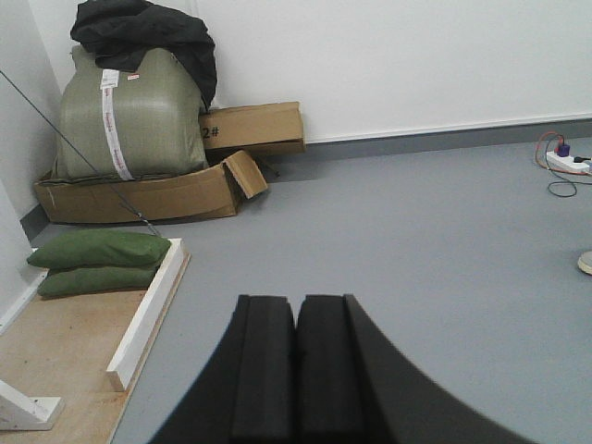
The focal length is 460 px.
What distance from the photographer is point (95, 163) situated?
191.0cm

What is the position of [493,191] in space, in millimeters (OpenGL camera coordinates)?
(868, 72, -2020)

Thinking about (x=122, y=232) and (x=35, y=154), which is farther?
(x=35, y=154)

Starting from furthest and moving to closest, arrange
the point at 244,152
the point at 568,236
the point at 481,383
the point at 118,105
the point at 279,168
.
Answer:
the point at 279,168 → the point at 244,152 → the point at 118,105 → the point at 568,236 → the point at 481,383

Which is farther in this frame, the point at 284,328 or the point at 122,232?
the point at 122,232

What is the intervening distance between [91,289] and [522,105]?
2157 millimetres

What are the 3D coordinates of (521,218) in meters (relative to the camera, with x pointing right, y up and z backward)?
(0.883, -0.045, -1.805)

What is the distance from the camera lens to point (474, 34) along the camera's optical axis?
218.1cm

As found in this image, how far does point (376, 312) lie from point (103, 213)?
1344 mm

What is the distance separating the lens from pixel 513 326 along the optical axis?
131.6 centimetres

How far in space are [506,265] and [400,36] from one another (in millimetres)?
1219

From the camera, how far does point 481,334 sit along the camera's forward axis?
1.306m

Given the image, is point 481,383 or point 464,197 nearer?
point 481,383

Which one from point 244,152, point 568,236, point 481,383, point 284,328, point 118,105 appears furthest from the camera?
point 244,152

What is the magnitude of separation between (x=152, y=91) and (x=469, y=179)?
146.9 centimetres

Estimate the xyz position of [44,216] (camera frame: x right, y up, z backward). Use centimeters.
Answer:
(-120.8, -4.6, -223.0)

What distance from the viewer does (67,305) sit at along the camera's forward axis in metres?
1.619

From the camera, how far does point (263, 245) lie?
185.0 cm

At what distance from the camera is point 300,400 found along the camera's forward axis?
3.76 inches

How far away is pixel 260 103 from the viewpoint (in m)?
2.397

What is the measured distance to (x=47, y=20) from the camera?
227.2cm

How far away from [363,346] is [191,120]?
1974 mm

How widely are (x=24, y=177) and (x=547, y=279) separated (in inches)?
85.49
